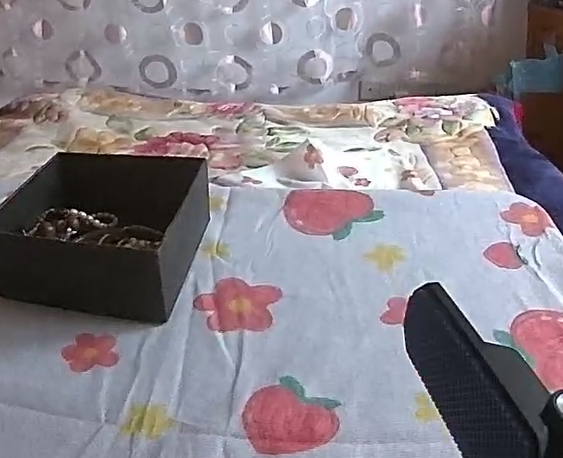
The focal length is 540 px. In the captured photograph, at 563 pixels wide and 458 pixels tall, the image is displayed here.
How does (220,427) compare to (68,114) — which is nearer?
(220,427)

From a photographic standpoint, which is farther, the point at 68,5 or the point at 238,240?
the point at 68,5

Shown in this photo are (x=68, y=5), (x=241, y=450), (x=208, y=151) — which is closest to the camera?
(x=241, y=450)

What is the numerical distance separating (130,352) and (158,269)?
0.053 metres

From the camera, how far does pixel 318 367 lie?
297 millimetres

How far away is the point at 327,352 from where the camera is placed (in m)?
0.308

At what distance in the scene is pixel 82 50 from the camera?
2.066 meters

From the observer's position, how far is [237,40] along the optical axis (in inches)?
81.20

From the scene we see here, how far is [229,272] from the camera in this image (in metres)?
0.375

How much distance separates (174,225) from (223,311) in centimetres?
6.3

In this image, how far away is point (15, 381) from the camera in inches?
10.73

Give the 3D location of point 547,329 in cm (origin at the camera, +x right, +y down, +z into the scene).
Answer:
(17.1, 6.9, 31.3)

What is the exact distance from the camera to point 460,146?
1194 millimetres

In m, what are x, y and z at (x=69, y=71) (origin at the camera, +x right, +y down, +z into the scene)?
(-0.898, -0.662, 2.112)

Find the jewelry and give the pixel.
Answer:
(93, 229)

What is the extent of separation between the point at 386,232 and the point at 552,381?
0.183m

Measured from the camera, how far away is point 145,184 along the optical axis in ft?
1.336

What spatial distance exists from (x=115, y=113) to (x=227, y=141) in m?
0.342
